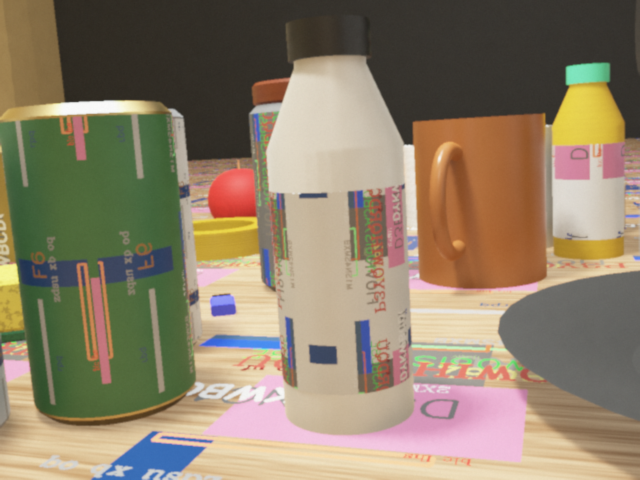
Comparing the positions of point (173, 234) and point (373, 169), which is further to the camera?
point (173, 234)

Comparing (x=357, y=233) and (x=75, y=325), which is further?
(x=75, y=325)

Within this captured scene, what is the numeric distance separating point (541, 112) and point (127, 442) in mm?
2967

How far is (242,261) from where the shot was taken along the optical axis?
0.604m

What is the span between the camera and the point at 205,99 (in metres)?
3.449

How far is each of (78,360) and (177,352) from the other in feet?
0.125

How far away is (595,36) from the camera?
9.385 feet

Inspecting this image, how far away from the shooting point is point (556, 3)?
2886 mm

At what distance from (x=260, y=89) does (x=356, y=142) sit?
0.770 feet

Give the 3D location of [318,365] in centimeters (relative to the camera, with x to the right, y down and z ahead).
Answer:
(-0.1, 4.4, 24.5)

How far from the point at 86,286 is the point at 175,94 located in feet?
11.099

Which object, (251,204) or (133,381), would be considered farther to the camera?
(251,204)

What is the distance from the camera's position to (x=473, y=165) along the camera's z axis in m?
0.440

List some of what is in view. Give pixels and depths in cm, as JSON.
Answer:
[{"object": "can", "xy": [99, 258], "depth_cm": 25.6}, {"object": "plug", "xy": [222, 305], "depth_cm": 42.2}]

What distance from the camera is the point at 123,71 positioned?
11.696 feet

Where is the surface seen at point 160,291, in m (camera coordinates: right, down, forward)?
(-0.062, 0.020, 0.271)

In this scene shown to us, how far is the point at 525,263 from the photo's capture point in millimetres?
452

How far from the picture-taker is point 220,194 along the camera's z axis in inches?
30.11
